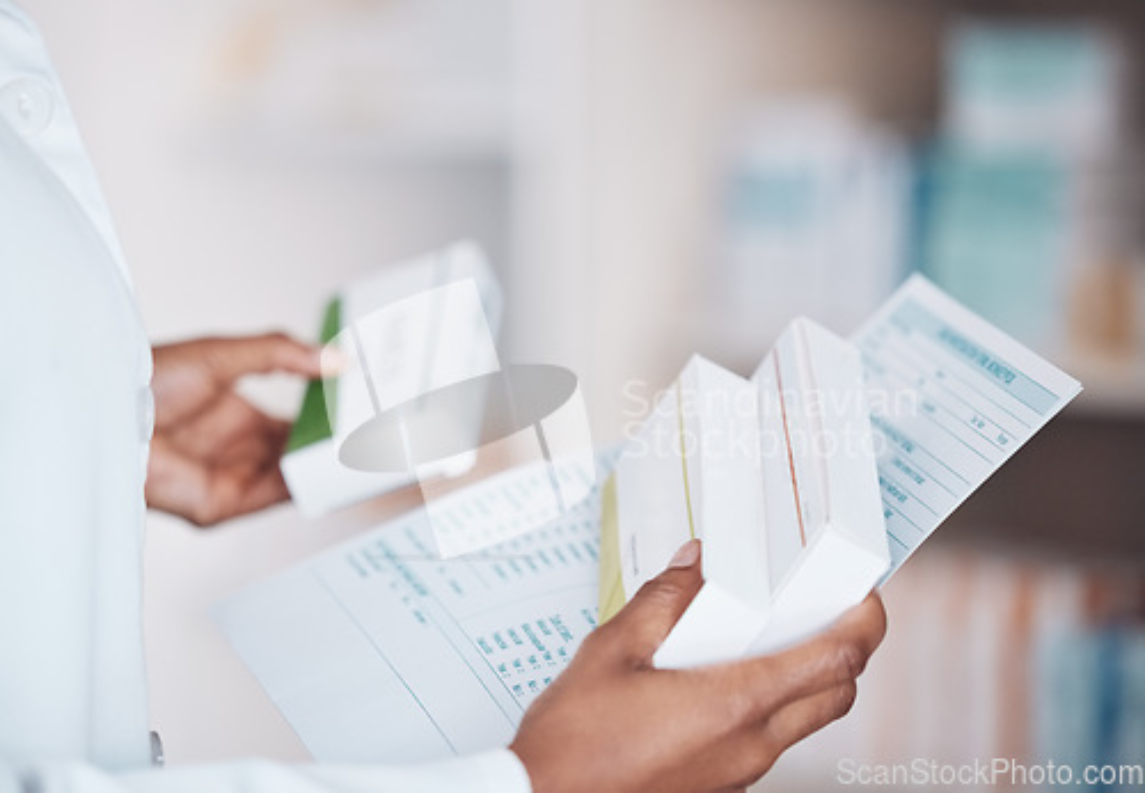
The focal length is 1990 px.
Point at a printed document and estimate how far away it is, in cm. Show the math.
Position in the image: (541, 587)
Endpoints: (273, 697), (1043, 360)
Size in the image = sqrt((1043 - 273)^2 + (697 - 360)^2) = 841 px
Actual size ≈ 28.0 cm
Distance = focal length * actual size / size in the image = 1990 * 28.0 / 841 = 66.3 cm
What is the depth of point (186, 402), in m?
0.86
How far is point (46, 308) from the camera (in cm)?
60.6
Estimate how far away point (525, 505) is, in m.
0.73
